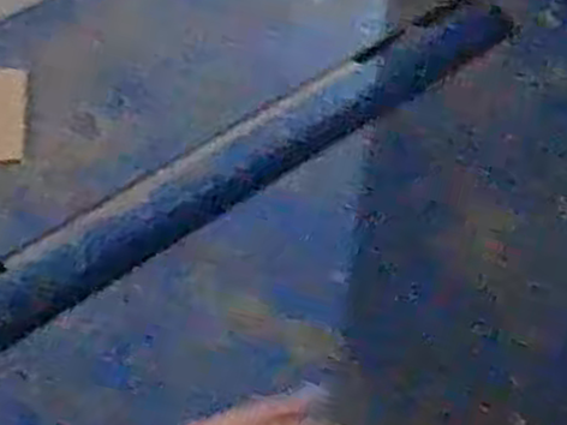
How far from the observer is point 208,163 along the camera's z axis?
57.4 centimetres

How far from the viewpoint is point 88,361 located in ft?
1.613

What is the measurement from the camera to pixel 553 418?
1.544ft

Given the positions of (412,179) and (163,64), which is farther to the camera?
(163,64)

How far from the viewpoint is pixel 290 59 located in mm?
635

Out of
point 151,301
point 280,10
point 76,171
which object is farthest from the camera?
point 280,10

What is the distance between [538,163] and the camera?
1.835ft

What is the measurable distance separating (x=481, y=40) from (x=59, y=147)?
0.289 meters

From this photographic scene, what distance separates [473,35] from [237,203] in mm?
206

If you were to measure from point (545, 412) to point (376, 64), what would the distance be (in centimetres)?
26.6

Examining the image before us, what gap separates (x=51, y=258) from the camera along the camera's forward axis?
0.530m

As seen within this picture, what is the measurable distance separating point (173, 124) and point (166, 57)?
0.201 ft

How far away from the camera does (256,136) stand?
587mm

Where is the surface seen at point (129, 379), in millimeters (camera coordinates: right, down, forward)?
(-81, 88, 488)

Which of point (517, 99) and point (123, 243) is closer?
point (123, 243)

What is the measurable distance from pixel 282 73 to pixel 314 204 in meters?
0.121

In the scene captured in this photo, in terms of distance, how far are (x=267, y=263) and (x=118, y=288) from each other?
0.085 m

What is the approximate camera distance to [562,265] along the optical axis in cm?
51.8

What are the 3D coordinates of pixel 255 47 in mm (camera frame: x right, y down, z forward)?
(-20, -116, 640)

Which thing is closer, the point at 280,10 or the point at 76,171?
the point at 76,171

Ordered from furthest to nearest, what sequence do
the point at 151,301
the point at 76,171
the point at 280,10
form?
the point at 280,10
the point at 76,171
the point at 151,301

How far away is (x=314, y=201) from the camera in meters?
0.552

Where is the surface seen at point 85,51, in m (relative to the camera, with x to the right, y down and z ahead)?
(-0.133, -0.109, 0.622)
